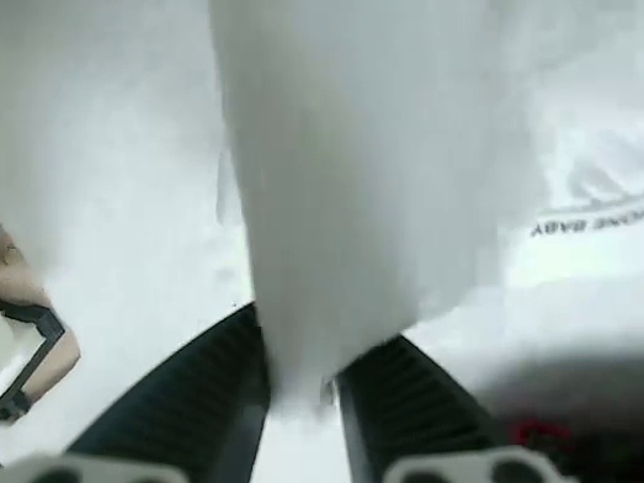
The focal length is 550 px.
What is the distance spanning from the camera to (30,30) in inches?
6.70

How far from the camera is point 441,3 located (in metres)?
0.136

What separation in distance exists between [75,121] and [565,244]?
160 mm

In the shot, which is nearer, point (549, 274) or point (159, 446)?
point (159, 446)

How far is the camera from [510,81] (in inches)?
5.72

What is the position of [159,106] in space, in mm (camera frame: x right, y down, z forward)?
(-51, -42, 174)

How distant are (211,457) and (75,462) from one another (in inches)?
0.72

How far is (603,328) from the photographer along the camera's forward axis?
179mm

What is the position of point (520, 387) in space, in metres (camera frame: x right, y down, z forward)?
(0.071, 0.052, 0.200)

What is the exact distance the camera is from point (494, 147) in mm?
155

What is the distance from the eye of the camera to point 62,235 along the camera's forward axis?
0.691 ft

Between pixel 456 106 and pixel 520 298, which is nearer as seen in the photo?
pixel 456 106

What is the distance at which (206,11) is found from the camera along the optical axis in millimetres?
155

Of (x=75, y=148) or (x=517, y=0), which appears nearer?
(x=517, y=0)

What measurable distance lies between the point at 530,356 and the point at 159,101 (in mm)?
149

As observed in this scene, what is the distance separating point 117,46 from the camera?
0.546 ft

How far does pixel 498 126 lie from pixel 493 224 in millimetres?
32
